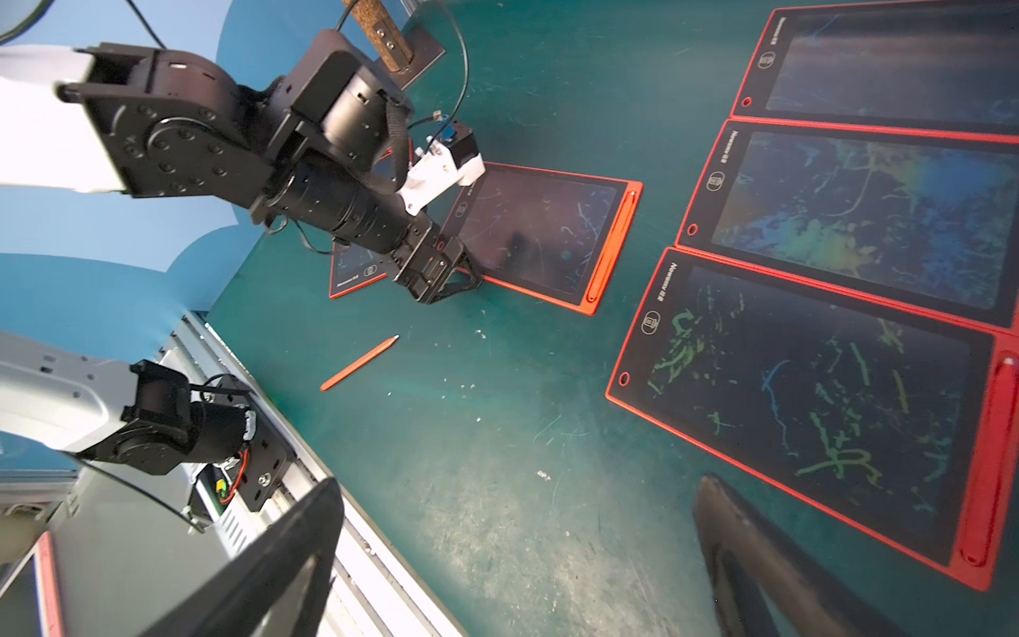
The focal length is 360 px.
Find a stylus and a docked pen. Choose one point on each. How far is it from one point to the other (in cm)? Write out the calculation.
Stylus: pixel (360, 364), depth: about 43.6 cm
Docked pen: pixel (612, 242), depth: about 36.7 cm
Difference in the image plane: about 31.5 cm
Depth difference = 43.6 - 36.7 = 6.9 cm
Total distance = sqrt(difference in the image plane^2 + depth difference^2) = sqrt(31.5^2 + 6.9^2) = 32.2 cm
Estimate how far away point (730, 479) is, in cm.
25.9
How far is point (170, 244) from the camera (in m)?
0.58
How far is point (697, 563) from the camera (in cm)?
24.9
